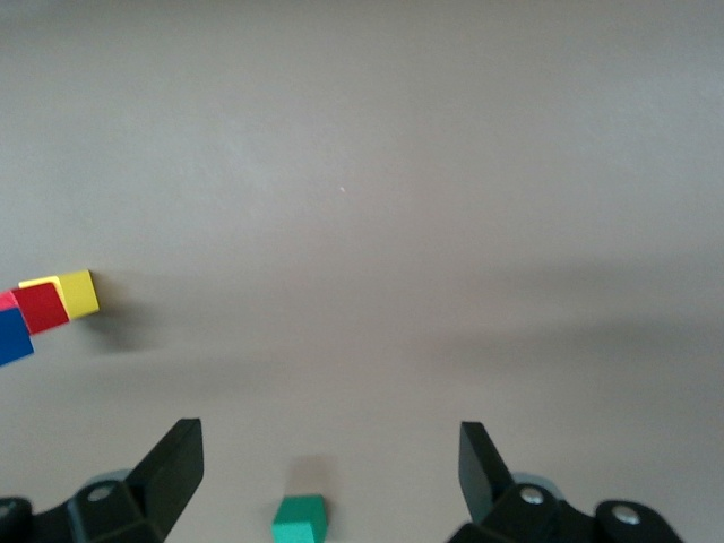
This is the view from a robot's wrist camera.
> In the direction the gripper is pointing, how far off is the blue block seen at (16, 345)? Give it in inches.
About 10.0 inches along the axis.
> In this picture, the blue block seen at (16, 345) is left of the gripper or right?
It's left for the blue block seen at (16, 345).
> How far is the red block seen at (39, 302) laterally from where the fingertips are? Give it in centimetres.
Maybe 32.1 centimetres left.
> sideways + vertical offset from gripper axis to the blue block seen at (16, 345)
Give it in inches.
It's 12.7 inches left and 1.5 inches down in the gripper's frame.
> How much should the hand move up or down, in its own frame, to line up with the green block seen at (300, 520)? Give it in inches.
Go 10.2 inches down.
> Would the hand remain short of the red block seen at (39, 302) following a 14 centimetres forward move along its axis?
Yes
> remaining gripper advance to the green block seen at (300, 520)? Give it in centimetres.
30.3 centimetres ahead.
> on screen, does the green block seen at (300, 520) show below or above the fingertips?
In the image, the green block seen at (300, 520) is below the fingertips.
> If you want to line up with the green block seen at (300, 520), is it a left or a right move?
The answer is left.
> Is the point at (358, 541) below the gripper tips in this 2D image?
Yes.
